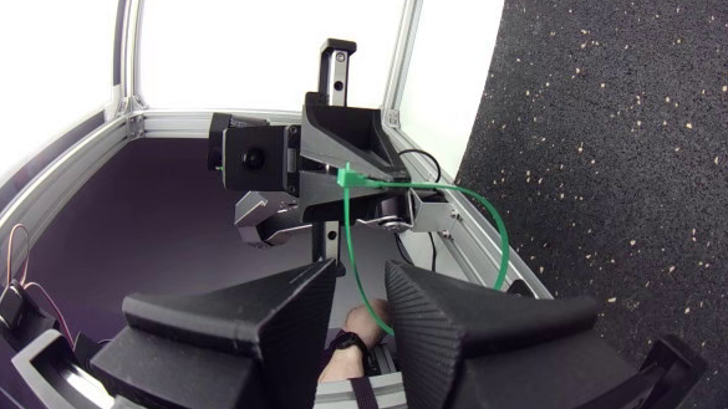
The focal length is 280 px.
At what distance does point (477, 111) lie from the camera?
41.0 cm

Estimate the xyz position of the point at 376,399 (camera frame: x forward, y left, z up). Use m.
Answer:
(0.178, -0.009, -0.149)

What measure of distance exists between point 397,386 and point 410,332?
16.3cm

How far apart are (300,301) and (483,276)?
14.32 inches

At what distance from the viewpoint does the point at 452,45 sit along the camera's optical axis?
0.481 metres

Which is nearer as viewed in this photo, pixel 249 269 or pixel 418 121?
pixel 418 121

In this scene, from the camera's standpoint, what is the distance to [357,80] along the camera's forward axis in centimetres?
71.5

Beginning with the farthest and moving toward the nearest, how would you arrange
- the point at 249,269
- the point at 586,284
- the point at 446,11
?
the point at 249,269
the point at 446,11
the point at 586,284

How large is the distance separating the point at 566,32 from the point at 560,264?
274 millimetres

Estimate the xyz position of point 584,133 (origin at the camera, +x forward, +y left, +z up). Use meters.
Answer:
(0.228, -0.236, 0.073)

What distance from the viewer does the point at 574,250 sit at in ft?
0.800

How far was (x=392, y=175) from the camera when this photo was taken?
104mm

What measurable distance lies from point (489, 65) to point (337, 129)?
1.116 ft

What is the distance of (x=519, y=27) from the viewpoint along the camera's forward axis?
0.296 m

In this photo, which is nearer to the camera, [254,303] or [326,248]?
[254,303]

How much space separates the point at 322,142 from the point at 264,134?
2.49 inches

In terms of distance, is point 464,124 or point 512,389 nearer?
point 512,389

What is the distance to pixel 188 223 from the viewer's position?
5.274 feet

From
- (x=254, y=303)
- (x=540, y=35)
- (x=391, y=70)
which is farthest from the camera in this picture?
(x=391, y=70)

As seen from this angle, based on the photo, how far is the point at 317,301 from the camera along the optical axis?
78 millimetres

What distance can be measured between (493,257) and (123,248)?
1.906 metres

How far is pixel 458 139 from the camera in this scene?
482mm

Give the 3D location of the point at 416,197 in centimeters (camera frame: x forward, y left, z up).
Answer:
(44.7, -8.3, 1.2)
